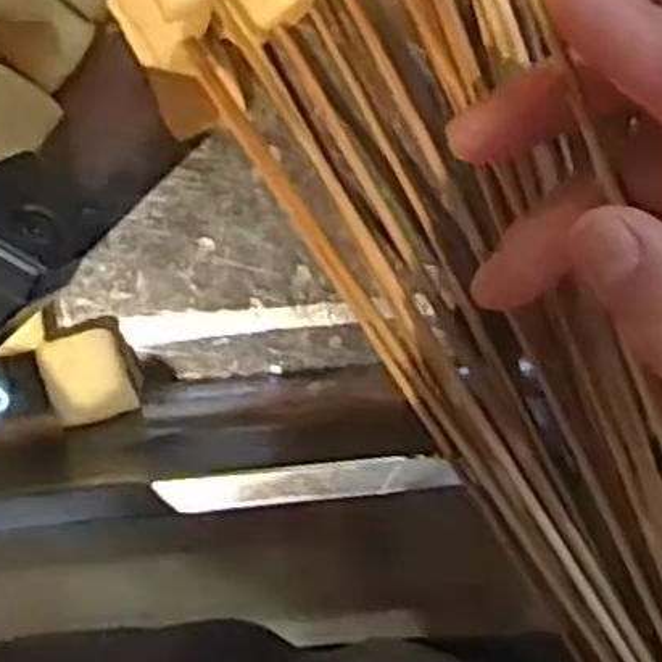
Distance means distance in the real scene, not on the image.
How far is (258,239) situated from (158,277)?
0.04 metres

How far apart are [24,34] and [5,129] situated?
0.095 ft

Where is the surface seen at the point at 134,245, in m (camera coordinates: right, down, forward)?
(-0.064, -0.028, 0.354)

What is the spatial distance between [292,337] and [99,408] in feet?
0.22

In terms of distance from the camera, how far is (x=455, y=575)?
396 mm

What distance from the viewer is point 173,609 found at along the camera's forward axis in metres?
0.37

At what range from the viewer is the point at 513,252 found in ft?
0.81

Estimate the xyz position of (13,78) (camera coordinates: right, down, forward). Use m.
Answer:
(-0.096, -0.077, 0.334)

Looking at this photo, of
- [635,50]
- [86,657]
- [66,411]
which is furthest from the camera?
[66,411]

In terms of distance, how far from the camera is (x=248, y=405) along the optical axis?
1.182 ft

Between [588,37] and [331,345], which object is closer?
[588,37]

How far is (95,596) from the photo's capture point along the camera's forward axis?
0.37m

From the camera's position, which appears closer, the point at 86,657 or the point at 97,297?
the point at 86,657

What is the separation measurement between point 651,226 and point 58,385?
20.0 cm

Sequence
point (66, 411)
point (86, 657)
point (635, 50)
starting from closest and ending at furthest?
point (635, 50)
point (86, 657)
point (66, 411)

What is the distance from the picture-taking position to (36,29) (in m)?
0.33

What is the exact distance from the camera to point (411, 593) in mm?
389

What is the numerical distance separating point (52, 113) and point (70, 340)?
0.07m

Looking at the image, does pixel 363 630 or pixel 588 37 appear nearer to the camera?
pixel 588 37

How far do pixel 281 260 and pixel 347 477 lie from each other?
0.08 metres

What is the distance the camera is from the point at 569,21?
210 millimetres

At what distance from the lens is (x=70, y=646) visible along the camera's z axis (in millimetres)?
313

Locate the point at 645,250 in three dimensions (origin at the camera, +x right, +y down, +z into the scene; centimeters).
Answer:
(6.3, -1.6, 21.7)
